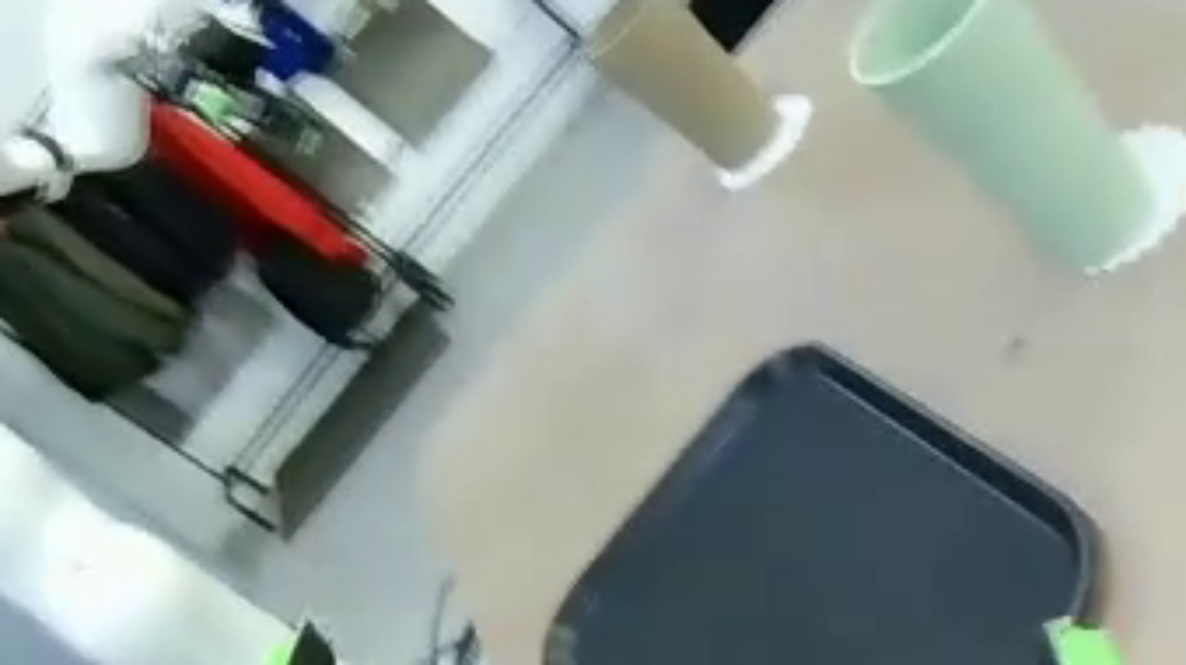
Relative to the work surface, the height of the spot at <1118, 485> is 0.00 m.
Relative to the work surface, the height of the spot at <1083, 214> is 0.04 m.
